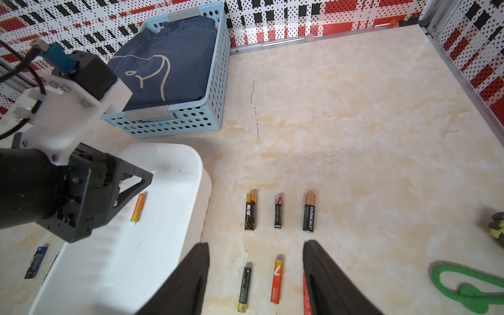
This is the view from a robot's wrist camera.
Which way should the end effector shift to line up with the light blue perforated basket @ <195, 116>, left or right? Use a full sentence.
Relative to the end effector, the light blue perforated basket @ <195, 116> falls on the left.
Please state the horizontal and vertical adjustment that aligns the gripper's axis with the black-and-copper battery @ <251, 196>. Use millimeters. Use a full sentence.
Aligning the claw with the black-and-copper battery @ <251, 196> in the gripper's own frame takes 6 mm to the left and 83 mm down.
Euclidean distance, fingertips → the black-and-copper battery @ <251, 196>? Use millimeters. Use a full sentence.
Measured from the fingertips, the black-and-copper battery @ <251, 196> is 171 mm away.
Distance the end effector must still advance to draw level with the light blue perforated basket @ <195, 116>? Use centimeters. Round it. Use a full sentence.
The light blue perforated basket @ <195, 116> lies ahead of the gripper tips, along the gripper axis, by 24 cm.
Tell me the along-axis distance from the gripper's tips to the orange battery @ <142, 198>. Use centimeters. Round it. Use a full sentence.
The along-axis distance from the fingertips to the orange battery @ <142, 198> works out to 18 cm.
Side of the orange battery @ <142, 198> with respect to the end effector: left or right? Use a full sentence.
To center on the orange battery @ <142, 198>, the arm must translate left.
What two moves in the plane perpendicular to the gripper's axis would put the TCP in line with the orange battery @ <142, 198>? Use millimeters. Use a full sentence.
The sideways and vertical offset from the gripper's axis to the orange battery @ <142, 198> is 195 mm to the left and 111 mm down.
